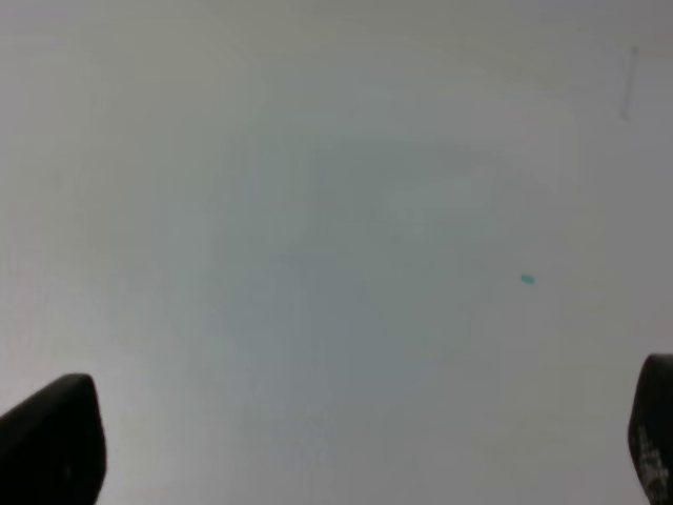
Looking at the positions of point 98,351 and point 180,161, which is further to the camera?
point 180,161

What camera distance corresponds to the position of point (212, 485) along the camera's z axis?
315 mm

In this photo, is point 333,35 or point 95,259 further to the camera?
point 333,35

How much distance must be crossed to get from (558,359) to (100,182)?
0.292 metres

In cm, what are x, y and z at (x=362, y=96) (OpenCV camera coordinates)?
(1.9, -10.7, 44.8)

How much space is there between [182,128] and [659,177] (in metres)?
0.319

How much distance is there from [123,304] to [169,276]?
29 mm

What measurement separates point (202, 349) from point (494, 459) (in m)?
0.165

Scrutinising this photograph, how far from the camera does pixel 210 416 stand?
33.2 centimetres

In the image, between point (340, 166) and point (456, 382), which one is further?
point (340, 166)

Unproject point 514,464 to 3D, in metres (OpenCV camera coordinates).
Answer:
(0.093, 0.111, 0.333)

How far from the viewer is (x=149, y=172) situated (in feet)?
1.320

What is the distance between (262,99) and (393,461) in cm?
25.1

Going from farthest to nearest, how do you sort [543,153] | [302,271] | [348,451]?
[543,153], [302,271], [348,451]

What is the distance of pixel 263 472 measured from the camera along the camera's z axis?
320 mm

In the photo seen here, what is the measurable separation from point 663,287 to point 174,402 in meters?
0.293

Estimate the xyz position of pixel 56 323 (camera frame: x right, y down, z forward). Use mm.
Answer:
(-151, 40, 349)

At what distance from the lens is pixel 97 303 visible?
0.356 metres

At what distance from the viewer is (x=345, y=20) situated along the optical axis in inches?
19.01

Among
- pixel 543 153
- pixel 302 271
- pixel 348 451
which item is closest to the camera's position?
pixel 348 451

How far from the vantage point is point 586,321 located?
37.8 cm

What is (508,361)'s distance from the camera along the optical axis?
1.188ft

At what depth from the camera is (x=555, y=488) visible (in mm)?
328
